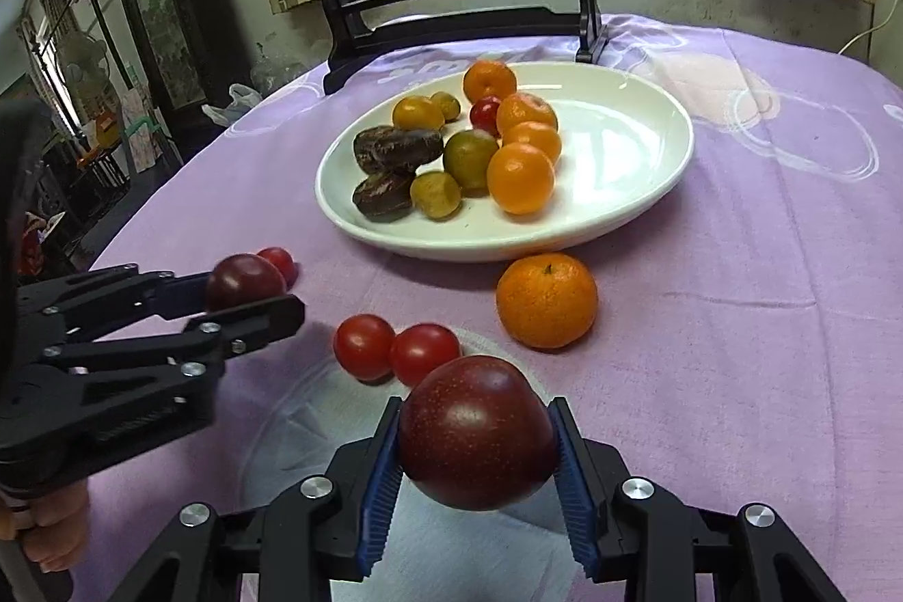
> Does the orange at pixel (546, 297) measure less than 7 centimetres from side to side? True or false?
True.
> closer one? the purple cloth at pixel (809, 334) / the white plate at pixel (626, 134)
The purple cloth.
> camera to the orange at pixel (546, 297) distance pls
About 16.8 centimetres.
